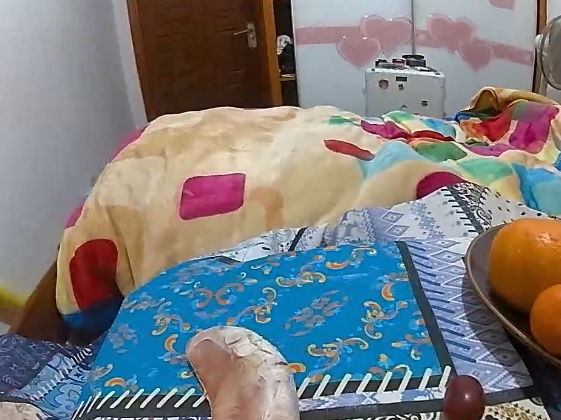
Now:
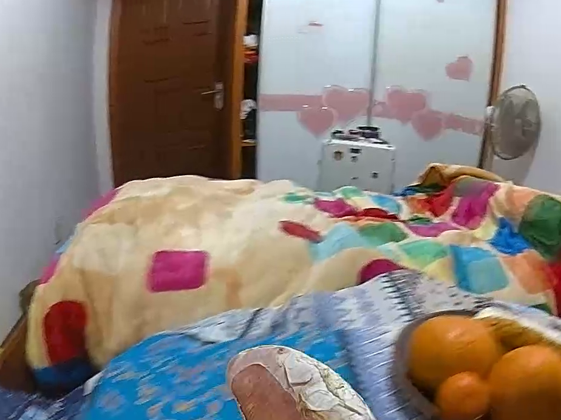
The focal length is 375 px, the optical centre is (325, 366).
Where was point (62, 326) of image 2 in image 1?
[89, 267]
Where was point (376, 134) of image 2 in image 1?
[422, 62]
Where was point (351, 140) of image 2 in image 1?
[396, 69]
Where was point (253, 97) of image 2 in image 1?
[288, 32]
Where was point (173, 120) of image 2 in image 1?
[206, 63]
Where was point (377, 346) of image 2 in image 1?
[444, 260]
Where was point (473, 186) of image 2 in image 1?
[531, 109]
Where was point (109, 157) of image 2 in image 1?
[142, 106]
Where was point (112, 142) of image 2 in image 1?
[144, 91]
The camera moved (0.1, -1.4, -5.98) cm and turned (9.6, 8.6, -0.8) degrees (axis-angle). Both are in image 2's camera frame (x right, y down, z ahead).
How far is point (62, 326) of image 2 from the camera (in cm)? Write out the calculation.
Same point in image 1: (89, 267)
Lens distortion: too large to triangulate
Depth ≈ 48.7 cm
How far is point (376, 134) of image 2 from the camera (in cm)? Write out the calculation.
Same point in image 1: (422, 62)
Lens distortion: too large to triangulate
Depth ≈ 158.6 cm
